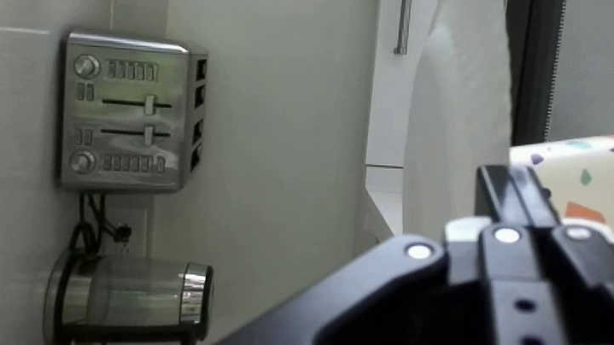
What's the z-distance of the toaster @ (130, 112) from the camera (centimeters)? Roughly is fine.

Its depth is about 101 centimeters.

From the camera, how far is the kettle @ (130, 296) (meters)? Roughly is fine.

Around 1.09 meters.

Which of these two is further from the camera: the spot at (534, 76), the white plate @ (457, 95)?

The spot at (534, 76) is more distant.

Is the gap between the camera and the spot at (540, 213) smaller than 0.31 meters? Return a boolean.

True

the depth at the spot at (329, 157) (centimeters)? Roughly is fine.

134 centimeters or so.

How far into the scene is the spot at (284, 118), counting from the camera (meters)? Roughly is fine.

It's about 1.32 meters away.

